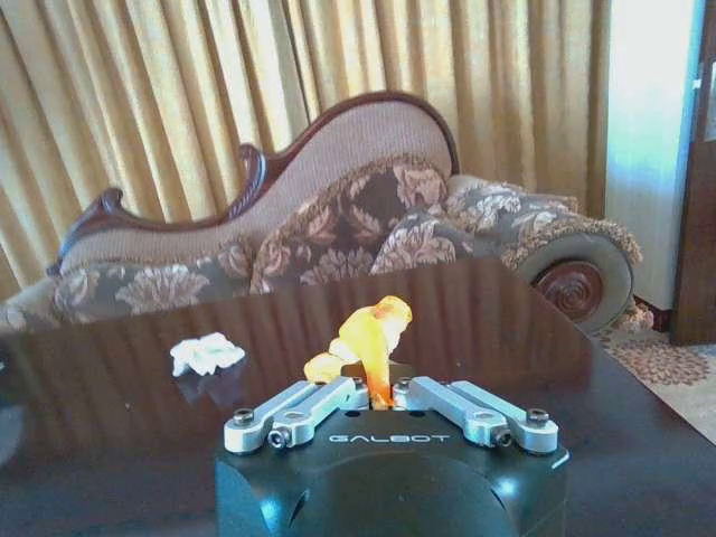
### Could you tell me how far apart pixel (675, 215) and the small white paper scrap @ (207, 352) really are?
173 cm.

### What depth would a depth sensor at the camera report for the small white paper scrap @ (207, 352)?
45 cm.

### How far does the camera sit from pixel (675, 318)?
164 cm.

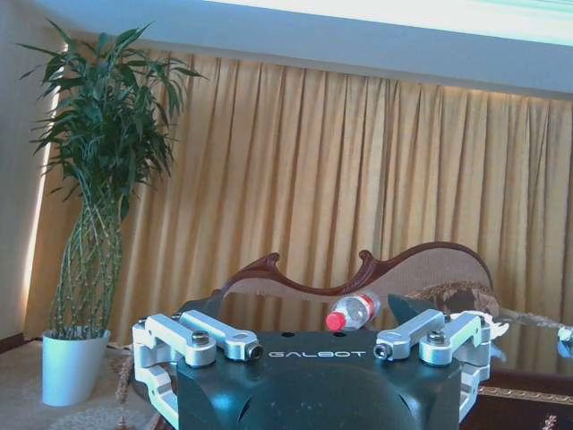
### Could you tell me how far apart pixel (124, 277) and pixel (343, 146) really are?
192 cm.

### What depth would a depth sensor at the camera report for the potted plant @ (98, 178)?
194 cm.

### How far does the camera sit from the bottle @ (354, 312)?
69 cm.

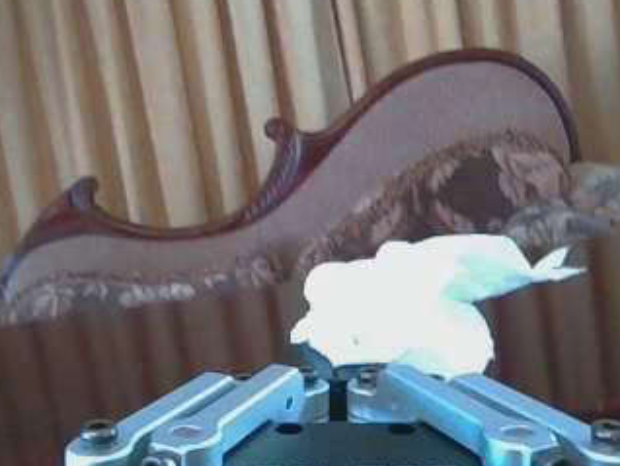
### Could you tell me how far apart pixel (601, 20) and pixel (92, 262) really are?
186 cm.

### What depth would a depth sensor at the camera report for pixel (160, 203)?
271 cm.

### How far does the camera sit from pixel (511, 20)?
261 cm.

